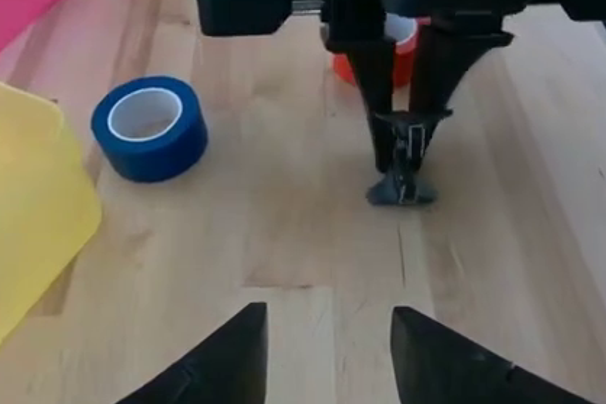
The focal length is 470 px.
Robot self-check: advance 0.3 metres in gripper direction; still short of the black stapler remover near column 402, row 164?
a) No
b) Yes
a)
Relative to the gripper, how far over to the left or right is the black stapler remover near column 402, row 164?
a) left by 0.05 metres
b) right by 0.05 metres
b)
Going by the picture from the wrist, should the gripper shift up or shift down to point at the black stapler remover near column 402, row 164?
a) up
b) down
a)
